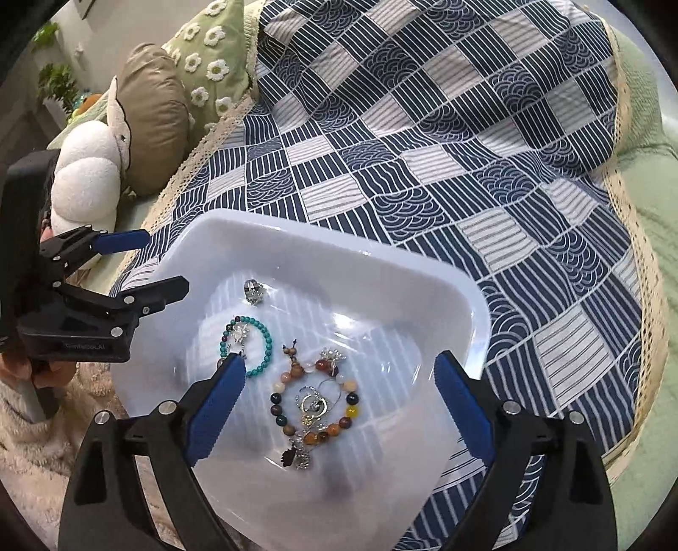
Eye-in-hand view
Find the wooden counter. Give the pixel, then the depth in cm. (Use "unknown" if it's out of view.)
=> unknown
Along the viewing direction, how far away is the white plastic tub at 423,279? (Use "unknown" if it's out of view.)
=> 15.6 centimeters
